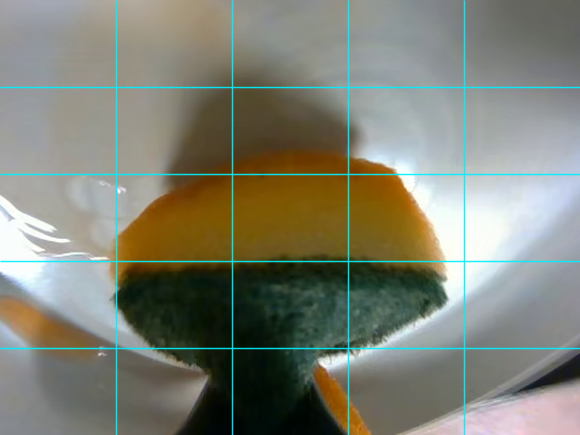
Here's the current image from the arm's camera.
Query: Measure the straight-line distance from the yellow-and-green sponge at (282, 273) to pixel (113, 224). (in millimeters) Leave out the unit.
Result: 45
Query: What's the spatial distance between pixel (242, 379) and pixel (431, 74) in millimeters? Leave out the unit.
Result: 71
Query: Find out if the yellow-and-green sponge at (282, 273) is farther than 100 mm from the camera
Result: No
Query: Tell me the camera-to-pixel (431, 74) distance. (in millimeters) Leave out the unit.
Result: 84
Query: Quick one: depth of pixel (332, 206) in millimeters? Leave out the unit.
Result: 73
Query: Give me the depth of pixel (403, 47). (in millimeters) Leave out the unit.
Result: 78
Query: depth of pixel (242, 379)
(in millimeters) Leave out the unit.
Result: 69
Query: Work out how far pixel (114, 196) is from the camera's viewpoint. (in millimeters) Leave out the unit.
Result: 83
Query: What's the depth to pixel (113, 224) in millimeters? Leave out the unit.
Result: 87
